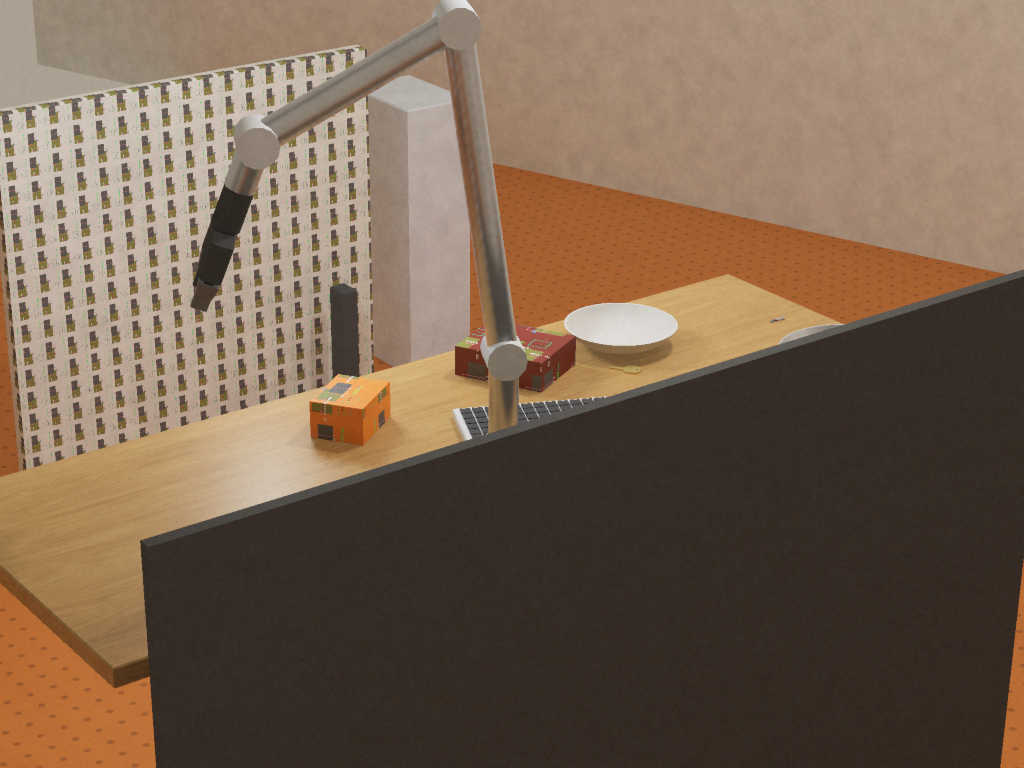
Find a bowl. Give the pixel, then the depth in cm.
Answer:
[621,327], 366.7 cm

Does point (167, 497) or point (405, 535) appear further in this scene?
point (167, 497)

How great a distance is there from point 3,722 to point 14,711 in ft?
0.137

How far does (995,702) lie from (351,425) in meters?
1.178

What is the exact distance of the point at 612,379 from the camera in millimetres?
3485

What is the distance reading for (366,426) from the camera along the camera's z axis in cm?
325.7

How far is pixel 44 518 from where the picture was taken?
3.036 meters

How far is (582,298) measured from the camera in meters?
6.312

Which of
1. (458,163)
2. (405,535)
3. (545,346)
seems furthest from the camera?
(458,163)

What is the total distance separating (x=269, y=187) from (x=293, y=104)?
77.64 inches

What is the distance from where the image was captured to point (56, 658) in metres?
4.470

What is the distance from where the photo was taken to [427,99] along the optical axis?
5.579m

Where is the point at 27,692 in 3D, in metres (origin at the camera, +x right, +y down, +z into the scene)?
(-0.958, 0.610, 4.351)

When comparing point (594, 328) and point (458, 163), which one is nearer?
point (594, 328)

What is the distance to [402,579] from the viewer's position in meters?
2.720

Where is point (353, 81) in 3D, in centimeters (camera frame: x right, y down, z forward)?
(-20.9, -39.9, 290.5)

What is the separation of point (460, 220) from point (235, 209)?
2779mm

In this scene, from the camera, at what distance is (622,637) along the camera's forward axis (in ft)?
9.838
